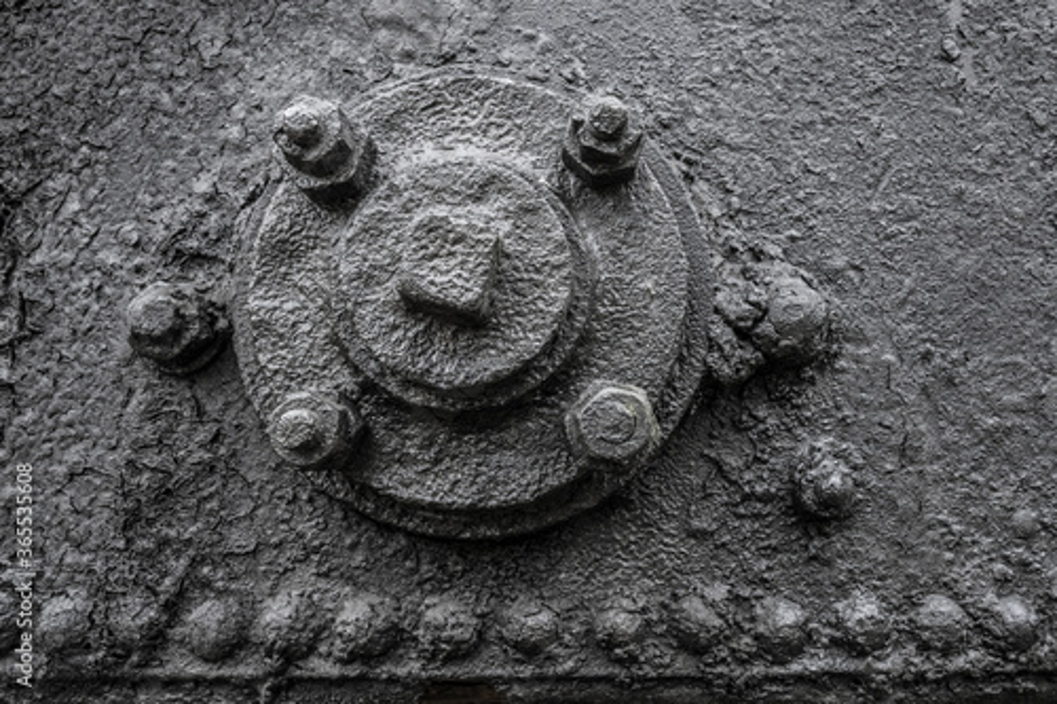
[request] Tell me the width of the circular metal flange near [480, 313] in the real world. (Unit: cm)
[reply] 18.6 centimeters.
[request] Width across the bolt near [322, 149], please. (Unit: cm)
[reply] 3.0 centimeters.
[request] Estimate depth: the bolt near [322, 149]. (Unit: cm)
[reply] 36.1 centimeters.
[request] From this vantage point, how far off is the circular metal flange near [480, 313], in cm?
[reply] 35.1 centimeters.
